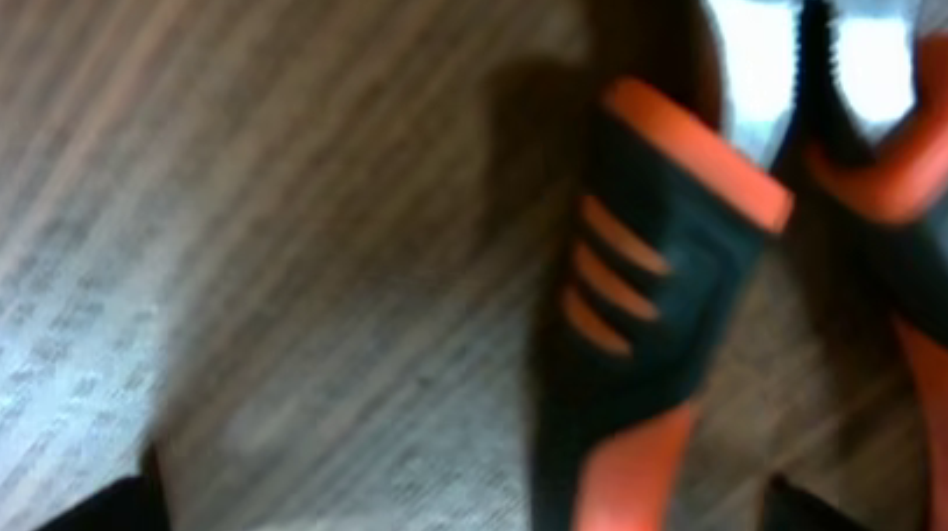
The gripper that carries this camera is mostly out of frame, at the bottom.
Determine the lateral and vertical displacement of the end effector required to align it with the pliers at (923,157) in the end effector's frame.
A) right by 41mm, up by 50mm
B) left by 41mm, down by 50mm
C) right by 41mm, down by 50mm
D) left by 41mm, up by 50mm
A) right by 41mm, up by 50mm

